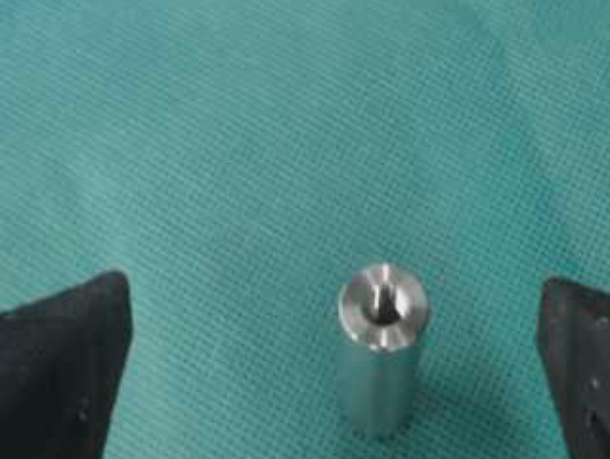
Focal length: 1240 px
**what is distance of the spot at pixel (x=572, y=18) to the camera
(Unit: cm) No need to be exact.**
23 cm.

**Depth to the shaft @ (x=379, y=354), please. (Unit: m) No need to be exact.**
0.16 m.

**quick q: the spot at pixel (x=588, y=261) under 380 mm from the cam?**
Yes.

